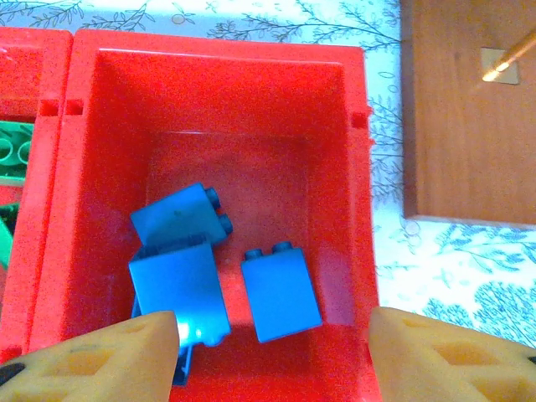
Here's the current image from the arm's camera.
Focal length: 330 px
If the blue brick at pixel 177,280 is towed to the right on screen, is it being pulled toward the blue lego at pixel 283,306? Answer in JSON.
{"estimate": "yes"}
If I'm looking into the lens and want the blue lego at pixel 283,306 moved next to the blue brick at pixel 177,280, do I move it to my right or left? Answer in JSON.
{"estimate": "right"}
